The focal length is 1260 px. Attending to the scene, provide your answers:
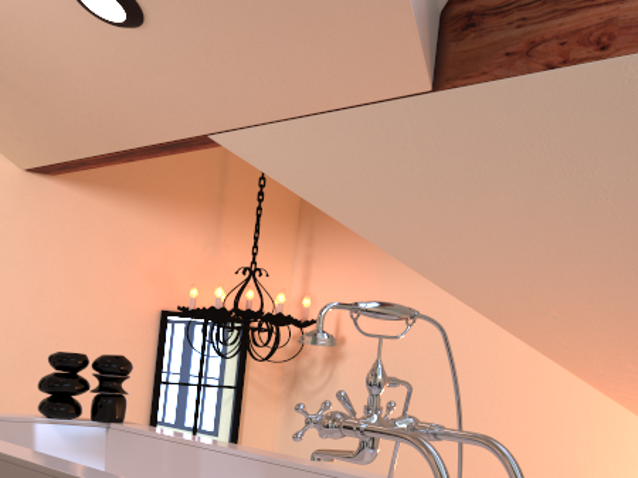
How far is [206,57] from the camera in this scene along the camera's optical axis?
3.48 meters

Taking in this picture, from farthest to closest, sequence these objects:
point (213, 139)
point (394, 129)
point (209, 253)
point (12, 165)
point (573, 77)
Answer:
point (209, 253), point (12, 165), point (213, 139), point (394, 129), point (573, 77)

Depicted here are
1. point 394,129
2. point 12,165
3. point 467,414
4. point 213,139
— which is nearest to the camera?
point 394,129

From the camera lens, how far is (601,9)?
262 centimetres

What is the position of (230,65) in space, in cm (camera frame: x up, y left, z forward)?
(46, 24, 345)

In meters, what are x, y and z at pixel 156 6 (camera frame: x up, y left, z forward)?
(0.60, 0.43, 3.39)

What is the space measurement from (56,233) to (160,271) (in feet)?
1.66

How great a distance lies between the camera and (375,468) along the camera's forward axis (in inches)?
203

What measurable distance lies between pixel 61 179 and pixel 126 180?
0.97 feet

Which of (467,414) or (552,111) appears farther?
(467,414)

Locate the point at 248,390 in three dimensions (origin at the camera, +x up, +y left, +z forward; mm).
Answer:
(-695, 322, 5726)

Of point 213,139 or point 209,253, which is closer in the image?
point 213,139

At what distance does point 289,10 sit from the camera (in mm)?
3059

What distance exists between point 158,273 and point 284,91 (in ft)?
7.29

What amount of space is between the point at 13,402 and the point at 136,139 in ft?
4.78

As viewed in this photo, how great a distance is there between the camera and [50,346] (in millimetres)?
5191

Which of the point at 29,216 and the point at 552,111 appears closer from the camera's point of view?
the point at 552,111

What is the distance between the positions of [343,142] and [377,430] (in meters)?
1.49

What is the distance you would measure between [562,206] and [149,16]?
1267 millimetres

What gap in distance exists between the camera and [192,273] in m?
5.57

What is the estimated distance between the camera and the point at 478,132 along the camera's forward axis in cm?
297

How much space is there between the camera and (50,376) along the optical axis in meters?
3.72

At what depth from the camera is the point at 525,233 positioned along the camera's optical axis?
3030 millimetres
